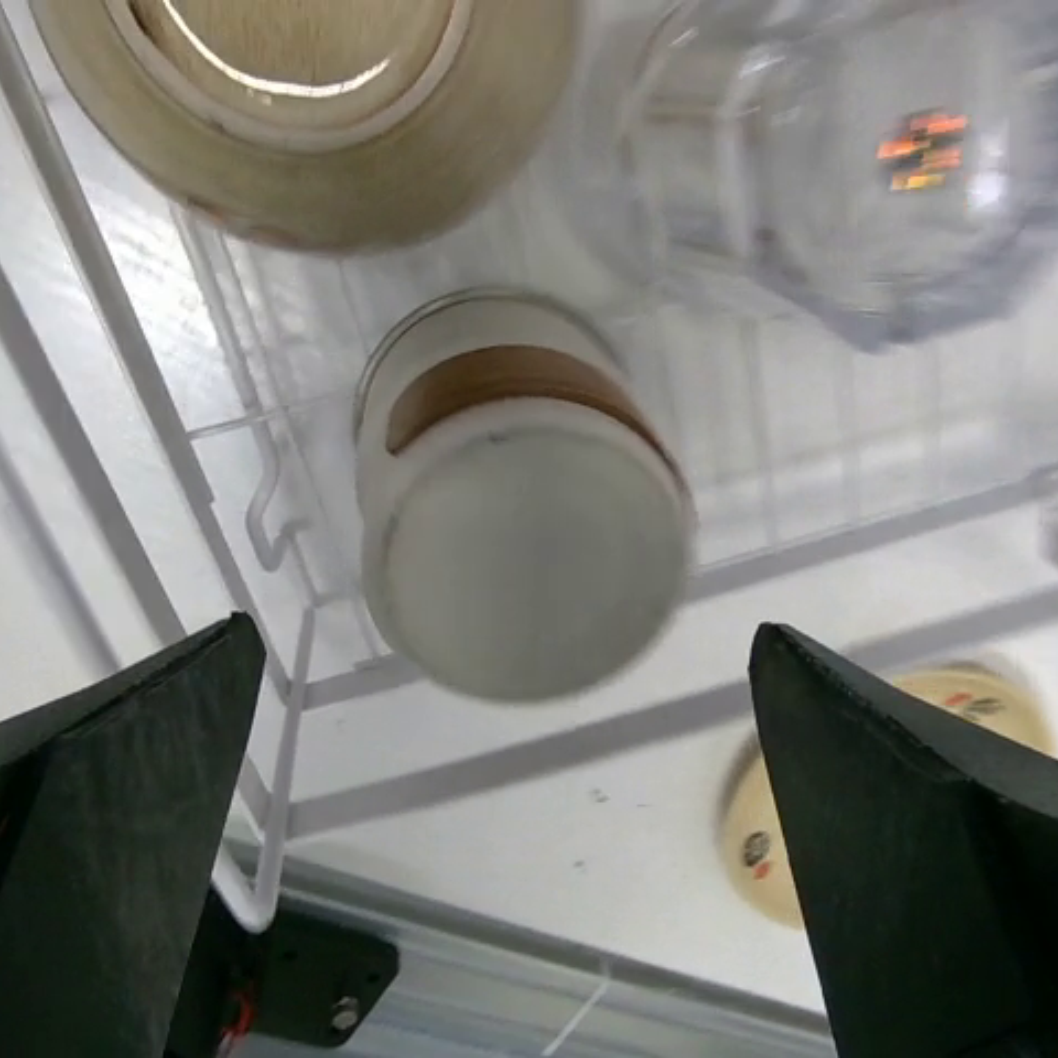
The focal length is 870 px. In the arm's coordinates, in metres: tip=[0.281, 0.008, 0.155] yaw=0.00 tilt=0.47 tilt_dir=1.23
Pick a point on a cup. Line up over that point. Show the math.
Cup: pixel (523, 497)
Spot straight below the gripper: (492, 591)
Gap right in the image ≈ 0.005 m
Gap up in the image ≈ 0.019 m
Image right, in the arm's axes = (cos(yaw), sin(yaw)) = (cos(0.00), sin(0.00)) = (1.000, 0.000)
Image up, in the arm's axes = (-sin(yaw), cos(yaw)) = (0.000, 1.000)
Move = gap right · image right + gap up · image up = 0.005 · (1.000, 0.000) + 0.019 · (0.000, 1.000) = (0.005, 0.019) m
Goal = tip + move = (0.281, 0.008) + (0.005, 0.019) = (0.286, 0.027) m
Length of the move = √(0.005² + 0.019²) = 0.01965 m
Lined up before moving (within 0.02 m)? 0.01965 < 0.02, so yes
